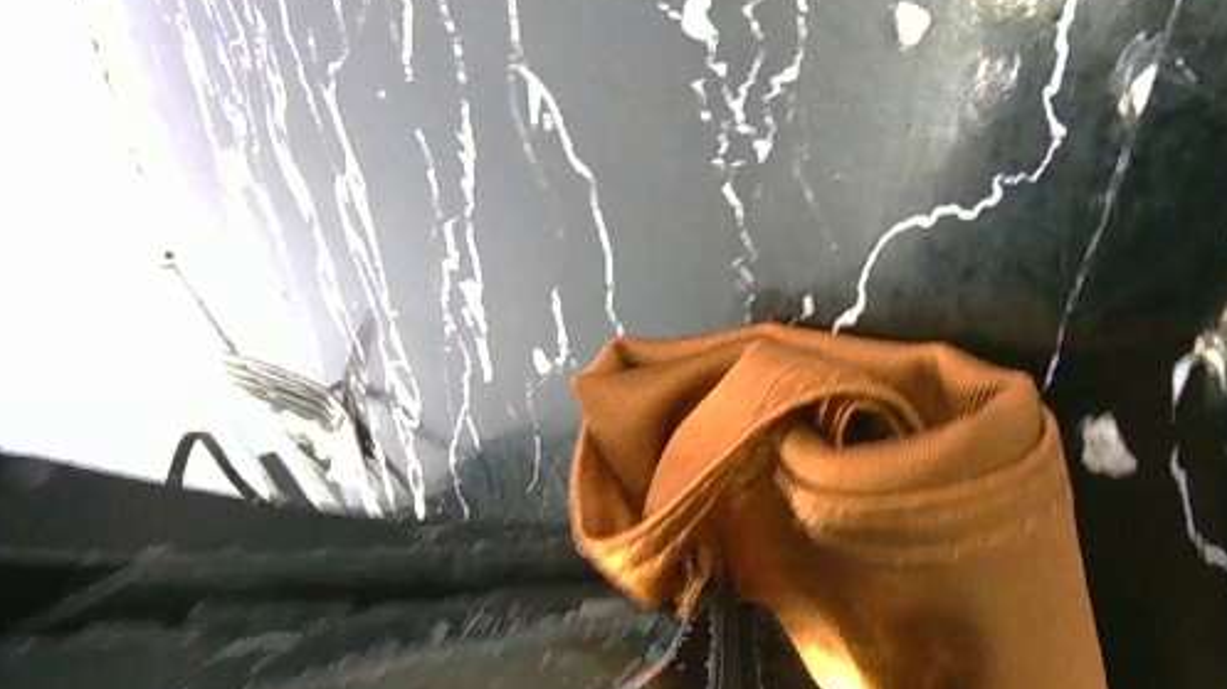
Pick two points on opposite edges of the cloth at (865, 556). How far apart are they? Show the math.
Real span ≈ 6.1 cm
Edge pixels: (575, 544), (1079, 566)
Span in pixels = √((1079 - 575)² + (566 - 544)²) = 504 px
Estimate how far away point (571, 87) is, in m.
0.157
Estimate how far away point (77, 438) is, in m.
0.686
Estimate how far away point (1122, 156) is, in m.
0.088
